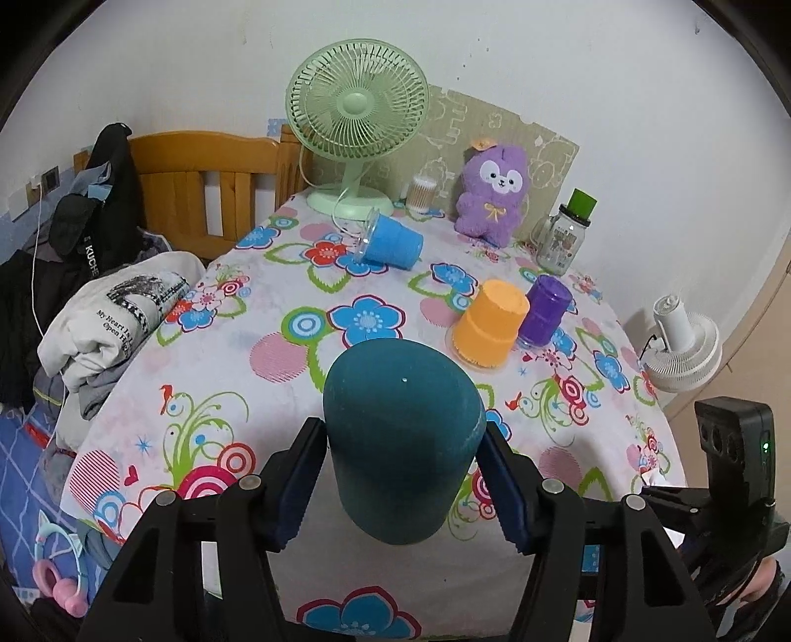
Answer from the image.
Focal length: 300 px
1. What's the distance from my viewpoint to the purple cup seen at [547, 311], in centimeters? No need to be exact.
~34 cm
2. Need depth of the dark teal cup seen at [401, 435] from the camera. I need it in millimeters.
~88 mm
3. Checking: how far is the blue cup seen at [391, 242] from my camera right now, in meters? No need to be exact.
~0.38 m
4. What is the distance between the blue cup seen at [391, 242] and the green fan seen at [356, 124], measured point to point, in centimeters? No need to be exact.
~20 cm
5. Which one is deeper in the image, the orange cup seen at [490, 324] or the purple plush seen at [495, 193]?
the purple plush
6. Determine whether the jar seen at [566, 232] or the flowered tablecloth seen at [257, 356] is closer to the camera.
the flowered tablecloth
